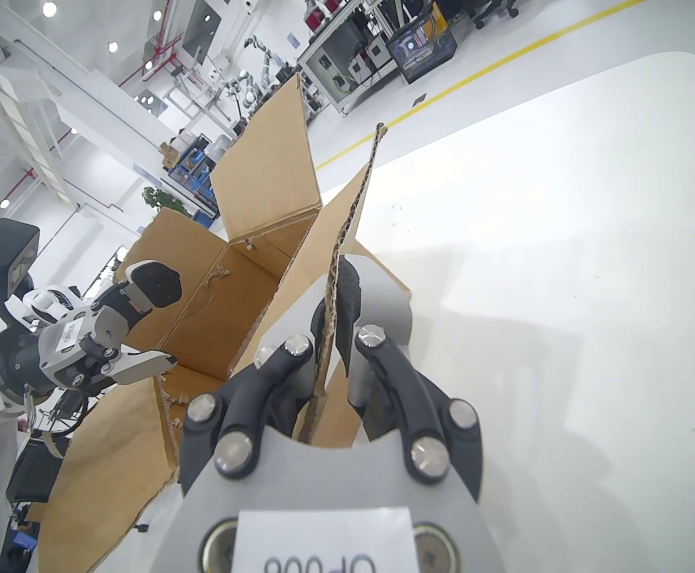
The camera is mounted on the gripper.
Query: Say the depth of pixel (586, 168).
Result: Around 0.241 meters.
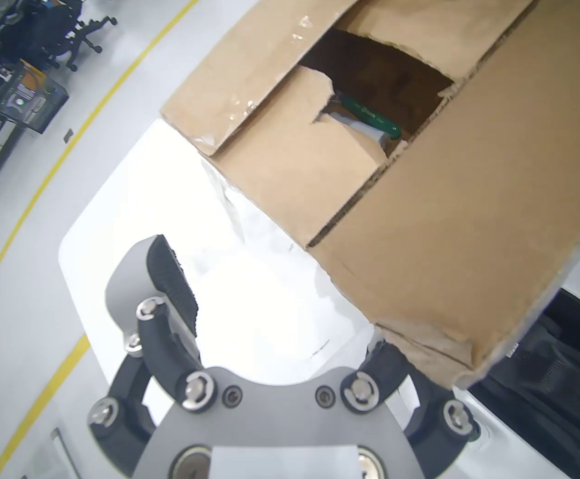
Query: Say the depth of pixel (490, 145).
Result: Around 0.123 meters.
